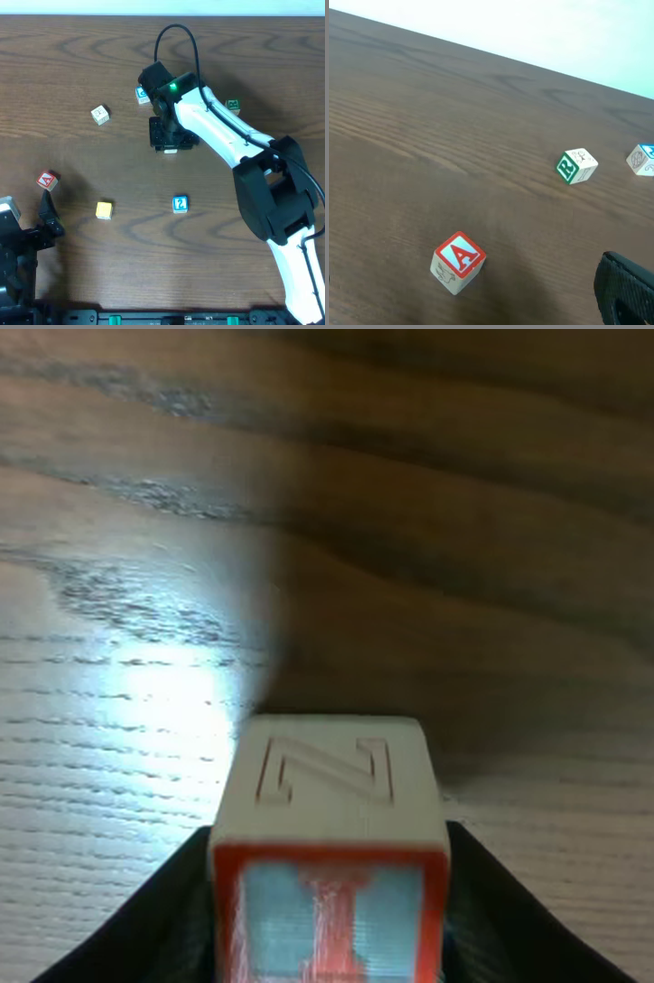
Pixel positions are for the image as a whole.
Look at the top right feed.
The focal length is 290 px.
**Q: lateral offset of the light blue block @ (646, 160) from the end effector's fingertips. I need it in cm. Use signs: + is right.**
+23.5

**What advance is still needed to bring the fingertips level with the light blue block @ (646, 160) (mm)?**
260

